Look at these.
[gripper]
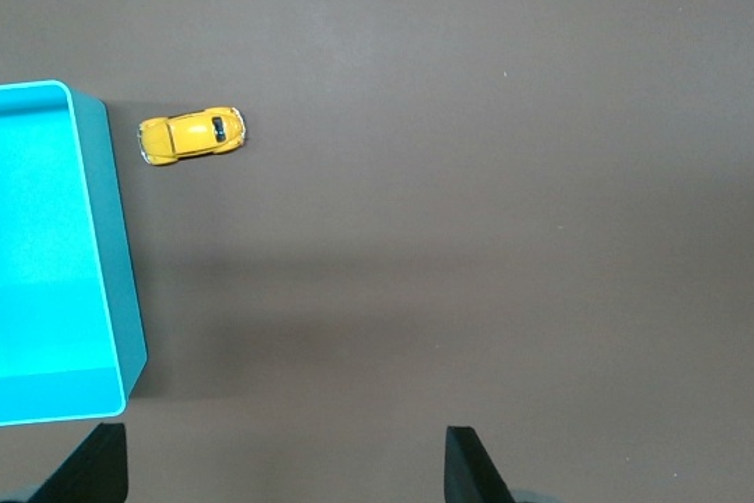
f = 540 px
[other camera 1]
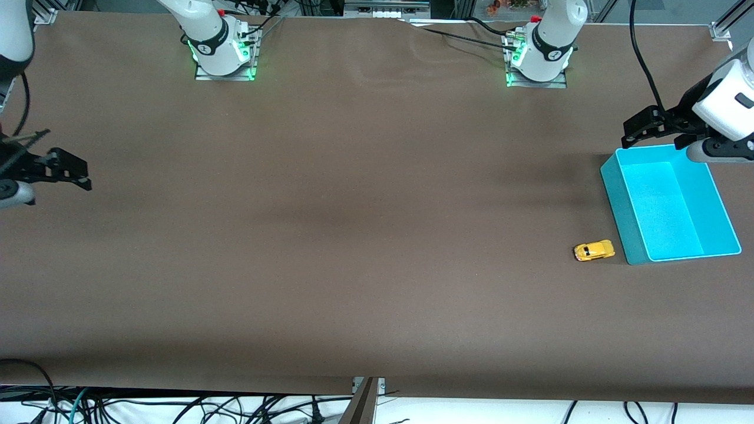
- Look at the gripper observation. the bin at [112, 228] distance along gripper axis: 371 mm.
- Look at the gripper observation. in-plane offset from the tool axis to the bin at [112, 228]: 197 mm left, 35 mm up.
